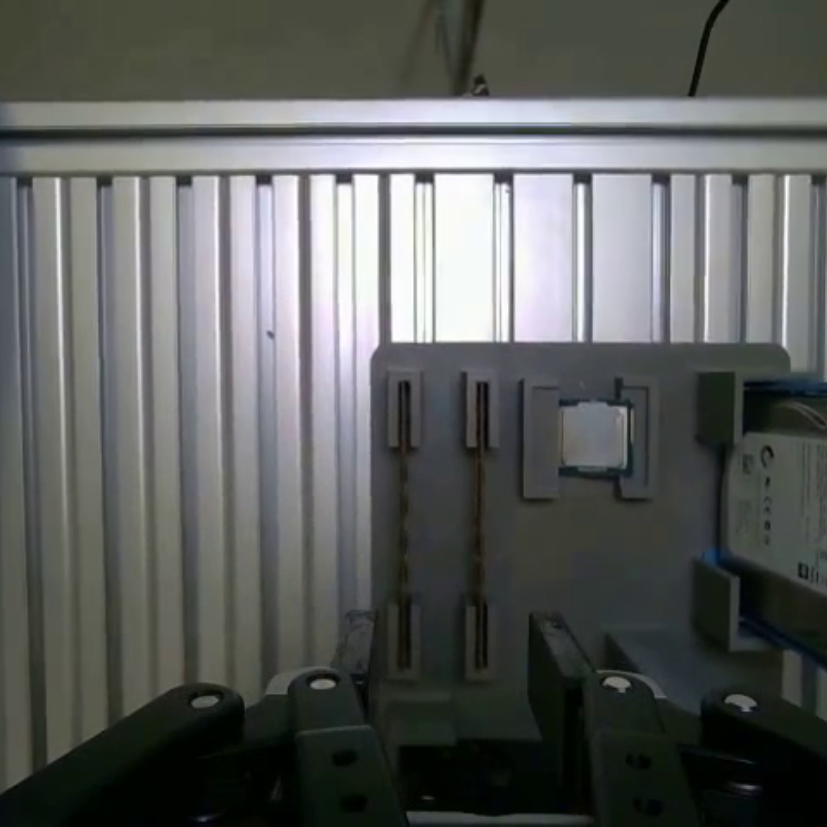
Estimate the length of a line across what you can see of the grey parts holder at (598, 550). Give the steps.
Physical size ≈ 16.9 cm
Opposite edges: (373, 540), (715, 540)
Size in pixels = 715 - 373 = 342 px
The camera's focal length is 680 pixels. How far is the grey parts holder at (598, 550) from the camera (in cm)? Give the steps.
Depth = focal length × physical size / size in pixels = 680 × 16.9 / 342 = 33.6 cm
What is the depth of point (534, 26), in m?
0.66
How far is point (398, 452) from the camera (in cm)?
33.0
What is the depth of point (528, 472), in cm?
32.6
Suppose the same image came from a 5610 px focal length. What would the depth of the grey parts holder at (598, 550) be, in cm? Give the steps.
Depth = focal length × physical size / size in pixels = 5610 × 16.9 / 342 = 277.2 cm
